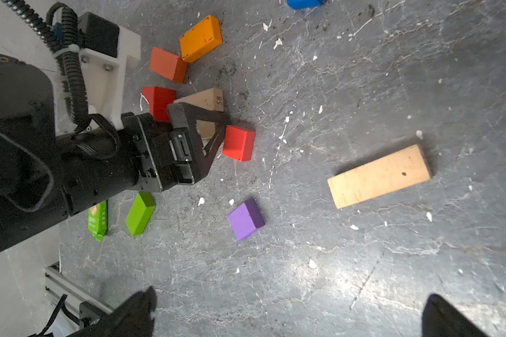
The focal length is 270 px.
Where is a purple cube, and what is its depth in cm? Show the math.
Location: (246, 218)
Edge pixels: (231, 227), (260, 211)
Apparent span = √((260 − 231)² + (227 − 211)²) = 33 px
Physical span ≈ 3.5 cm
Depth = focal length × physical span / apparent span = 270 × 3.5 / 33 = 28.6 cm
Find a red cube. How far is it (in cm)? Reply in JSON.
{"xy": [238, 143], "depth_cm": 28.5}
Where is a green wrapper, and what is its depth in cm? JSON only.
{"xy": [97, 218], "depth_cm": 46.6}
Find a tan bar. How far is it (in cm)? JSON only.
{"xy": [219, 100], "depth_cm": 31.3}
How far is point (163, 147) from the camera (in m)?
0.239
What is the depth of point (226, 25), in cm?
31.4
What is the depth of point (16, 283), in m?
0.616
